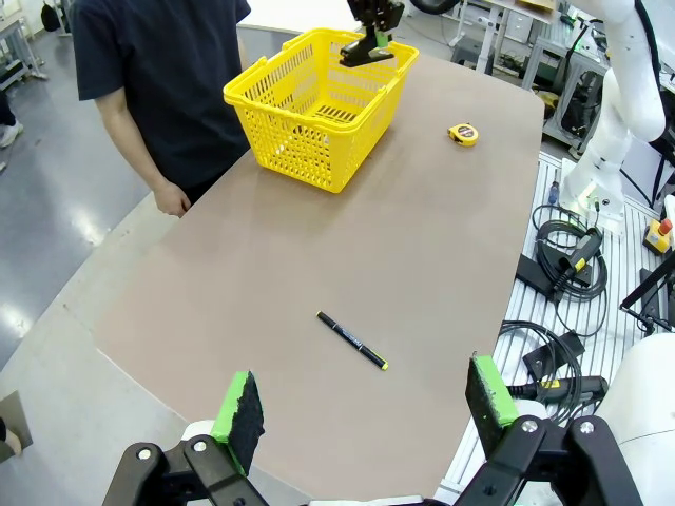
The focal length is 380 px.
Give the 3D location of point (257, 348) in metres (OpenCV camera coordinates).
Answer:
(-0.116, 0.137, 0.550)

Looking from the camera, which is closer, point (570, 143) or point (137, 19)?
point (137, 19)

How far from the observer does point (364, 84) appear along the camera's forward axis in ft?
2.686

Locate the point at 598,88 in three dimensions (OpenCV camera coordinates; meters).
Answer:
(1.869, -1.198, 2.073)

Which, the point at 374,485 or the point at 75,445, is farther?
the point at 75,445

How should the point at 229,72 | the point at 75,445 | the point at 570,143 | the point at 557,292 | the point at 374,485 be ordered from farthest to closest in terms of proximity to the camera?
the point at 570,143, the point at 75,445, the point at 229,72, the point at 557,292, the point at 374,485

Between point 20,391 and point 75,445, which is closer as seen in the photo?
point 75,445

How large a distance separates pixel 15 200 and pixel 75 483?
1965mm

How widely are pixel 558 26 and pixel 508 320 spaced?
2148mm

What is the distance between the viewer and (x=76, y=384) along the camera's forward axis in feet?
4.317

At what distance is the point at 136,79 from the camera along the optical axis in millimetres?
683

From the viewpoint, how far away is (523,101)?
3.186 ft

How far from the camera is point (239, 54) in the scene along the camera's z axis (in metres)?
0.874

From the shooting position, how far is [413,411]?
501mm

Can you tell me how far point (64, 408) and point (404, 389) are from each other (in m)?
1.523

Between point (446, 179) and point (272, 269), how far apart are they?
0.403 metres

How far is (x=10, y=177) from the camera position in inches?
82.47

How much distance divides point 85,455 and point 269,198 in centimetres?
133.7

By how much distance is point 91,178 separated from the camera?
206.1 centimetres

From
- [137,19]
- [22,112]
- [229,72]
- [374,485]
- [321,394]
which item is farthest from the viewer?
[22,112]

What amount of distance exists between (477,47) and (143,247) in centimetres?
253.8

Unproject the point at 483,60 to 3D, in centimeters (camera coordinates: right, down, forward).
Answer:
(87.7, -116.3, 194.9)

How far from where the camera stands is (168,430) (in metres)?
1.253
